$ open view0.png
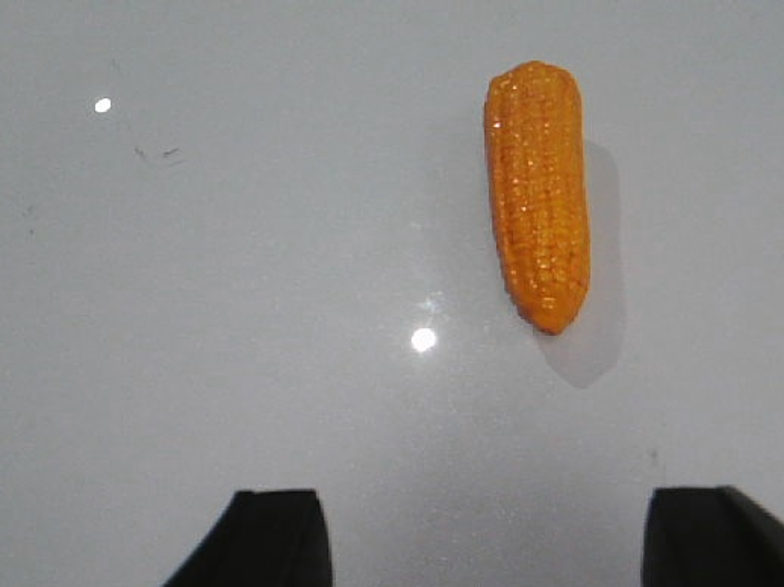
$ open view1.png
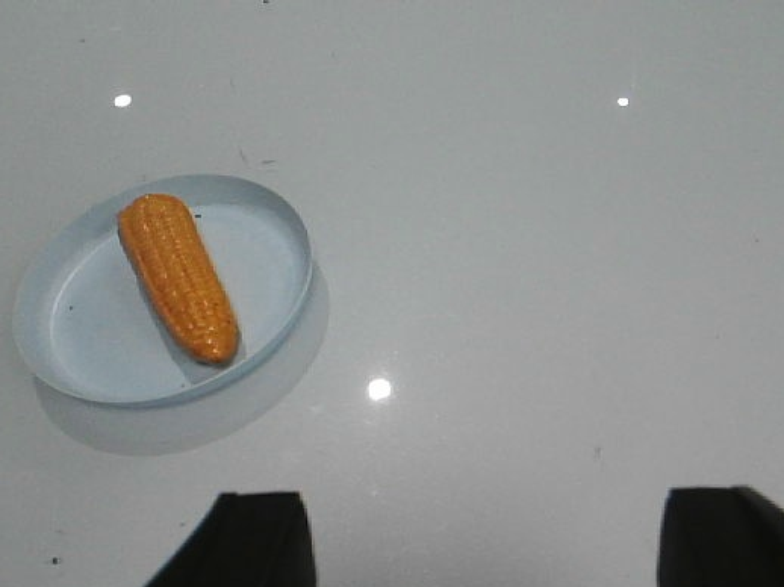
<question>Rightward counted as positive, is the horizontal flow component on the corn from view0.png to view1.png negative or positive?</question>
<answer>negative</answer>
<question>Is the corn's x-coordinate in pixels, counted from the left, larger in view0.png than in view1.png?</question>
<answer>yes</answer>
